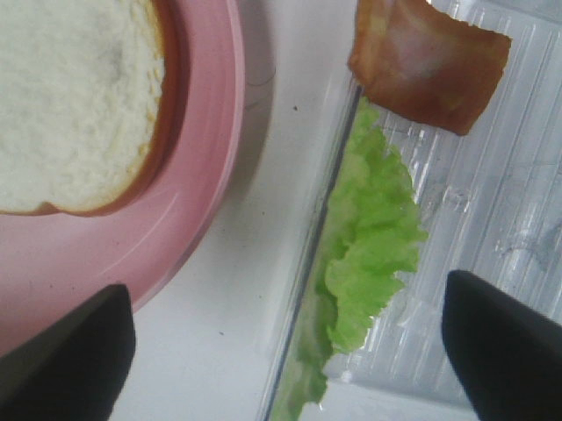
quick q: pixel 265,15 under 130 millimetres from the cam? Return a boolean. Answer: false
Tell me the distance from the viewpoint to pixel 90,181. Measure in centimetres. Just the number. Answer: 15.9
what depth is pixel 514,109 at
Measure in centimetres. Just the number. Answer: 18.7
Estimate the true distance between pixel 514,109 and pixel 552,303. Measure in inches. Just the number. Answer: 3.6
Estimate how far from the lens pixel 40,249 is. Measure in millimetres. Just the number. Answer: 181
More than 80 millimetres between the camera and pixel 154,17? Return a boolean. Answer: true
